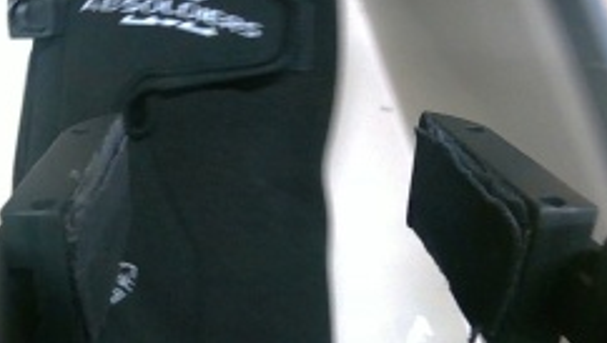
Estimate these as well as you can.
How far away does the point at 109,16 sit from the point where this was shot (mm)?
179
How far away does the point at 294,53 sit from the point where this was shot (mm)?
196
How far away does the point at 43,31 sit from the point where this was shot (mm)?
174
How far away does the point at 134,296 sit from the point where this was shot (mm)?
171
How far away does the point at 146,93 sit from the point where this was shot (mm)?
180
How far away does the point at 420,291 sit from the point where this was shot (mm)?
203
